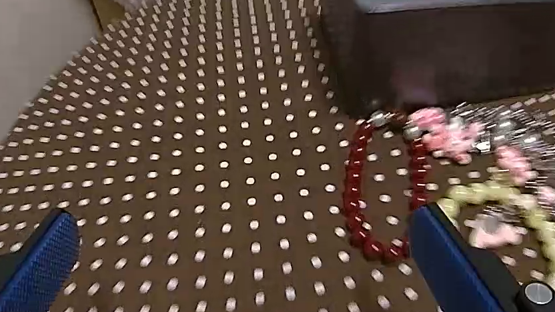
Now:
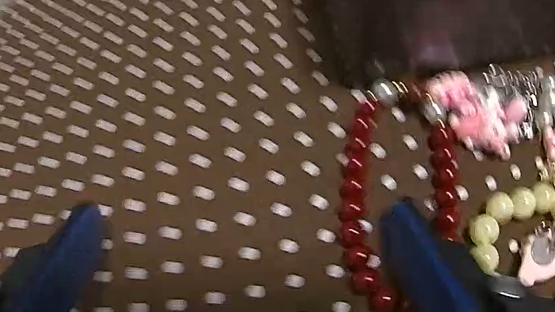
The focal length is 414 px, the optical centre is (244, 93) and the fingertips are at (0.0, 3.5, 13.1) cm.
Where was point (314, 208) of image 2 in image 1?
[325, 193]
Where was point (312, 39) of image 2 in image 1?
[326, 83]
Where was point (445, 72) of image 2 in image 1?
[425, 107]
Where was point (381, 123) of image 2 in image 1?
[375, 138]
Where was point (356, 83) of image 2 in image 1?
[359, 114]
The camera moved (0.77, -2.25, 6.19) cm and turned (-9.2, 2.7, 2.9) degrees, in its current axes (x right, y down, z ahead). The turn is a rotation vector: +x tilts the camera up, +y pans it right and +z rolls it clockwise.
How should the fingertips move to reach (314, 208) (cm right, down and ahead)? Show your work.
Same point in image 1: (325, 193)
Lens distortion: small
With the camera's turn undone = (325, 193) rotated by (9.2, -2.7, -2.9) degrees = (306, 121)
Shift in y = 121 - 208 = -87 px
Pixels from centre = 121 - 93 = 28 px
Depth = (focal length * move down - pixels from centre * move ahead) / shift = (414 * (-2.25) - 28 * 6.19) / (-87) = (-931.5 - 173.32) / (-87) = -1104.82 / (-87) = 12.7 cm
Right of the camera = (x - centre x) * depth / focal length = (314 - 244) * 12.7 / 414 = 2.1 cm
Down from the camera = (y - centre y) * depth / focal length = (208 - 93) * 12.7 / 414 = 3.5 cm
Offset = (right, down, depth) - fingertips = (2.1, 3.5, 12.7) - (0.0, 3.5, 13.1) = (2.1, 0.0, -0.4) cm
If I closed now, would that point be between the fingertips? maybe
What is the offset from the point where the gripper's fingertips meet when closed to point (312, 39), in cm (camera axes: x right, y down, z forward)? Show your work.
Same point in image 1: (326, 83)
Lens distortion: small
With the camera's turn undone = (326, 83) rotated by (9.2, -2.7, -2.9) degrees = (305, 12)
Shift in y = 12 - 39 = -27 px
Pixels from centre = 12 - 93 = -81 px
Depth = (focal length * move down - pixels from centre * move ahead) / shift = (414 * (-2.25) - (-81) * 6.19) / (-27) = (-931.5 - (-501.39)) / (-27) = -430.11 / (-27) = 15.9 cm
Right of the camera = (x - centre x) * depth / focal length = (312 - 244) * 15.9 / 414 = 2.6 cm
Down from the camera = (y - centre y) * depth / focal length = (39 - 93) * 15.9 / 414 = -2.1 cm
Offset = (right, down, depth) - fingertips = (2.6, -2.1, 15.9) - (0.0, 3.5, 13.1) = (2.6, -5.6, 2.8) cm
If I closed now, would that point be between the fingertips? no
